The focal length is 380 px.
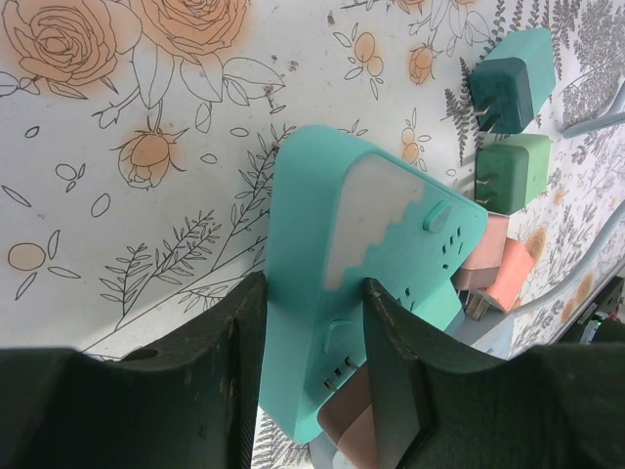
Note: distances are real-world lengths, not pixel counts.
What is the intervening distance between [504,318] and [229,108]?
0.780ft

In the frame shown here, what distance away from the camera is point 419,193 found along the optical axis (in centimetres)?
15.0

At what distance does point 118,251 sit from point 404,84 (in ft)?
0.493

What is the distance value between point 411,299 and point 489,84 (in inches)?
4.95

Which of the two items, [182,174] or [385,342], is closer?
[385,342]

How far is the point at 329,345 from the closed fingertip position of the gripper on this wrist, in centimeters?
2.5

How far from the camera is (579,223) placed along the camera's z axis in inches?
15.03

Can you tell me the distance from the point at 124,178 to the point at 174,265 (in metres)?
0.037

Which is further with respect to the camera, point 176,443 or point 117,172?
point 117,172

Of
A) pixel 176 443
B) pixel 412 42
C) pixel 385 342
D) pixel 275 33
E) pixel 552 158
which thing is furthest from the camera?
pixel 552 158

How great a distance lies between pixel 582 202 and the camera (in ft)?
1.221

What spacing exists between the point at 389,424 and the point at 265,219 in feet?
0.319

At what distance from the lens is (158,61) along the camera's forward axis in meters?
0.122

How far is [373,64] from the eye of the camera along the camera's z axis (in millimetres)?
174

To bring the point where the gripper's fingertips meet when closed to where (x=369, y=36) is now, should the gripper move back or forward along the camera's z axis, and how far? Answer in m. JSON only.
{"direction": "forward", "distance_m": 0.019}

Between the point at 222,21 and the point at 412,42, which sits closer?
the point at 222,21

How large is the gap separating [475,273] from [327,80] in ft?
0.467

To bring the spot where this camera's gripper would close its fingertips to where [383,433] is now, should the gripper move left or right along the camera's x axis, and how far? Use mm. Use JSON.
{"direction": "right", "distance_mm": 18}

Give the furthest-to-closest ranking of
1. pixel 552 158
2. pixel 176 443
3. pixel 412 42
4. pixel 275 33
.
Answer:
1. pixel 552 158
2. pixel 412 42
3. pixel 275 33
4. pixel 176 443

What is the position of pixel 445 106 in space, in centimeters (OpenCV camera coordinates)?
(7.6, -7.2, 21.2)

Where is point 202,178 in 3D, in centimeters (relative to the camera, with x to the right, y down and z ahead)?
(-3.9, -2.1, 14.2)

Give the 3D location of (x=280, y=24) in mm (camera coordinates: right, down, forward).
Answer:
(-11, -79, 143)

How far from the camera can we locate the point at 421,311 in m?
0.197

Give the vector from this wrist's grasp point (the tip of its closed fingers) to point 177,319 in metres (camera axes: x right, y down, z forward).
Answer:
(-0.053, 0.015, 0.002)

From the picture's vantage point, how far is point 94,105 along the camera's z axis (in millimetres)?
115

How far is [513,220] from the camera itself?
0.971ft

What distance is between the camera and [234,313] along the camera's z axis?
0.101 m
